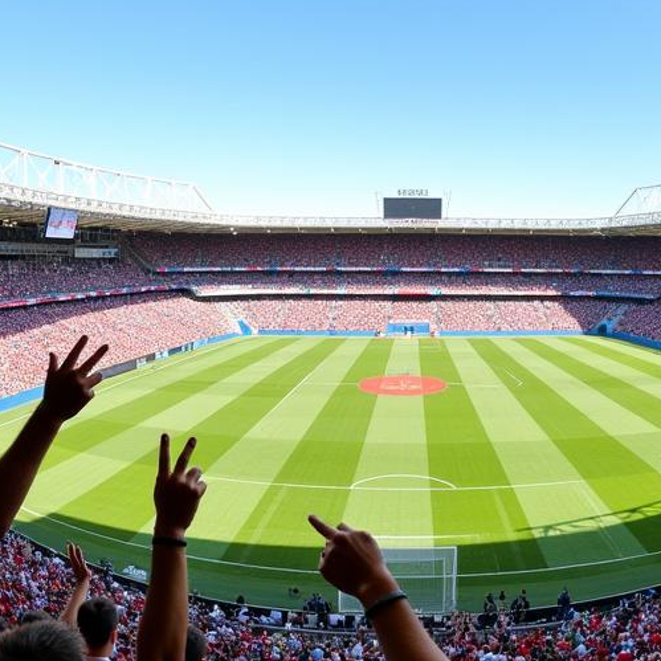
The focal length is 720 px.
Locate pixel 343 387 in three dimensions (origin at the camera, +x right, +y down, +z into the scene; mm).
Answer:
(994, 3253, 43806)

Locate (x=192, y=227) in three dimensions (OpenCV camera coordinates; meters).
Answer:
(-12.02, -9.50, 65.22)

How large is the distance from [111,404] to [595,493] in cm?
2589

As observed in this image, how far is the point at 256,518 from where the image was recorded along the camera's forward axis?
24.9 metres

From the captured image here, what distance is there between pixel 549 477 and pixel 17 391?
2880 centimetres

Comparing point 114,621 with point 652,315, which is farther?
point 652,315

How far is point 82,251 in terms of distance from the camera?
214ft

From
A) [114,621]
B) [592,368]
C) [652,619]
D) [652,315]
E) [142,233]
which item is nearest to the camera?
[114,621]

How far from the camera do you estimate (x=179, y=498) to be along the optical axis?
233 centimetres

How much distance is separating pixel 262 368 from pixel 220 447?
58.0 ft

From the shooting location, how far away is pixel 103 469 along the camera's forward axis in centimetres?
3011

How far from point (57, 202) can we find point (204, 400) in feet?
59.1

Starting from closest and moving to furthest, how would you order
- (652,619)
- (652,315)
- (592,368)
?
(652,619)
(592,368)
(652,315)

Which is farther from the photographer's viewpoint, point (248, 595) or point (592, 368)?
point (592, 368)

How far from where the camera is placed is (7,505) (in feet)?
8.70

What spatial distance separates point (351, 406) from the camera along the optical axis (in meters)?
39.2

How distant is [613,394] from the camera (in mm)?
39602

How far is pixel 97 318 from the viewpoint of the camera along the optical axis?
55983 millimetres

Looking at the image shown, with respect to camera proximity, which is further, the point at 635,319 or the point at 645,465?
the point at 635,319

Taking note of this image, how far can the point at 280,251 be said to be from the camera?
251 ft

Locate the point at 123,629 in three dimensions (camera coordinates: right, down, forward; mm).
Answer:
(-3965, 5813, 15367)

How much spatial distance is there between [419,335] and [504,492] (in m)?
38.4

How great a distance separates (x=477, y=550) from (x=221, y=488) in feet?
33.1
